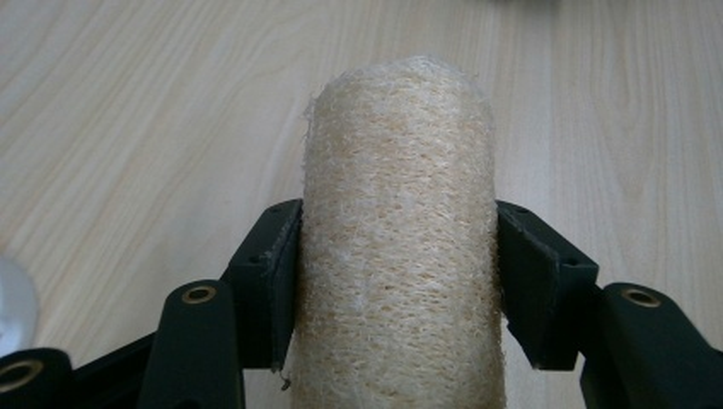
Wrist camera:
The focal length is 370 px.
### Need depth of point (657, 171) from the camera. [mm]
Looks like 169mm.

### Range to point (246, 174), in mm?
The camera is 162mm from point (246, 174).

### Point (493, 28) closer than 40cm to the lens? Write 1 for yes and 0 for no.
1

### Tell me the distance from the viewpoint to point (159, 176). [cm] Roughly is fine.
Maybe 16cm.

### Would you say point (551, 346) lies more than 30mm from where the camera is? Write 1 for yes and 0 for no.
1

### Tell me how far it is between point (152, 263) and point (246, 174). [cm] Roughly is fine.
Best guess: 5cm.

